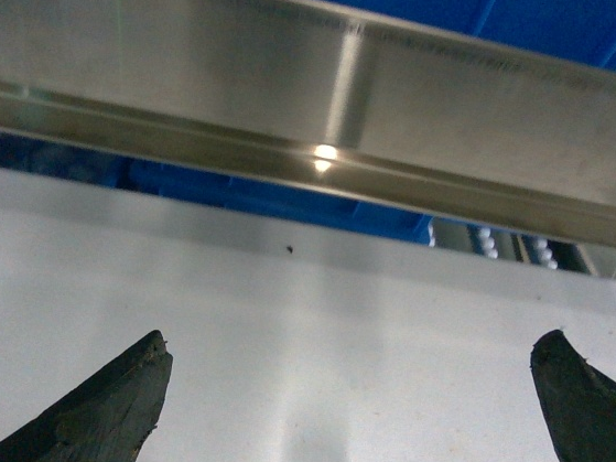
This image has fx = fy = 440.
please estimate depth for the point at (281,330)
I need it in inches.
Around 10.9 inches

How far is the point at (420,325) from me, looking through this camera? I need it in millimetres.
Around 300 millimetres

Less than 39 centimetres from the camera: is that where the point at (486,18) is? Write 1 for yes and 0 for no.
1

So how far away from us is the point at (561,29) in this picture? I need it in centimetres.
Around 20.6 centimetres

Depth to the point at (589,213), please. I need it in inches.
Around 10.1 inches

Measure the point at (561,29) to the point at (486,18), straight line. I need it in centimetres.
Around 3.7 centimetres

